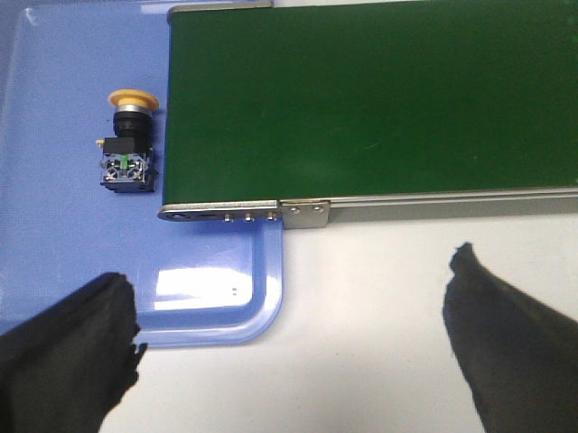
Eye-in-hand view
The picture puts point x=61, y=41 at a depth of 40.8 cm.
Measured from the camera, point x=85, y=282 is 34.2 cm away.
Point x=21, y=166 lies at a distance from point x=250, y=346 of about 24.3 cm.
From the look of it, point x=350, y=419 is 31.0 cm from the camera.
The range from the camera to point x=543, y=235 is 34.2 cm.
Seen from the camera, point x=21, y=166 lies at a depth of 37.3 cm.
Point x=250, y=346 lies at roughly 32.6 cm from the camera.
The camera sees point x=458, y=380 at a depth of 31.4 cm.
